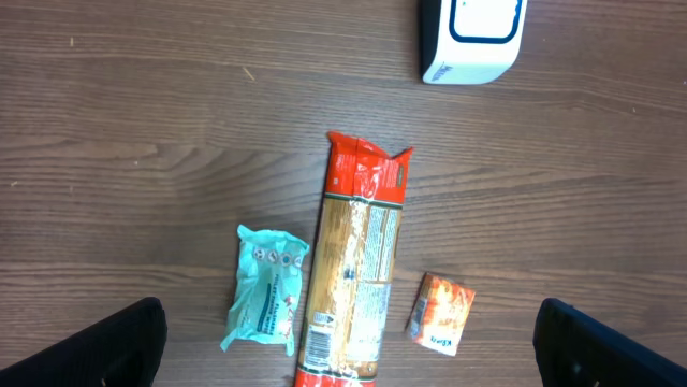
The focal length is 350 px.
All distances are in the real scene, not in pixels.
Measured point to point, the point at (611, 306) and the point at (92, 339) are 54.9 cm apart.
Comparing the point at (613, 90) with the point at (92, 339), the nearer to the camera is the point at (92, 339).
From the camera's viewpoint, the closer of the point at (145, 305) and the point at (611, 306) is the point at (145, 305).
